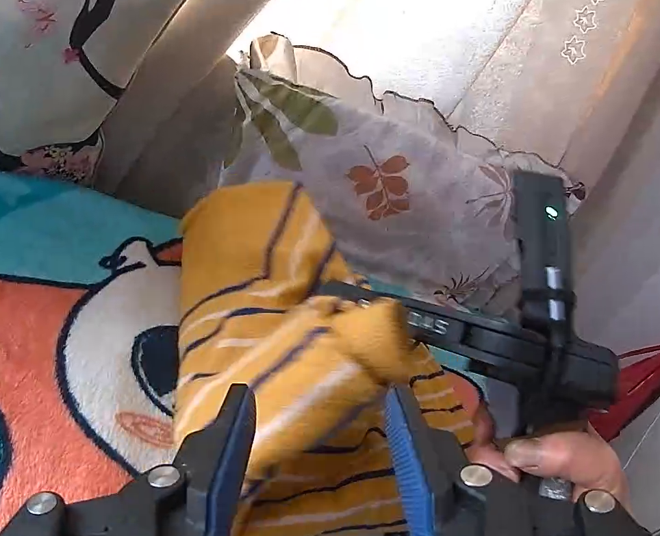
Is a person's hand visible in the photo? Yes, at the lower right.
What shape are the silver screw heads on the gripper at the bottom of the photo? The silver screw heads are round.
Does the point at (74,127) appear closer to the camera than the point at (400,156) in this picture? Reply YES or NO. YES
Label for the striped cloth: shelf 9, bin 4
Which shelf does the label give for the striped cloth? The label says it goes on shelf 9.
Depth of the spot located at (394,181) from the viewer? ~0.439m
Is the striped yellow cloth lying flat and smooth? No, it's bunched up.
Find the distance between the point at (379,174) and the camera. ~0.431m
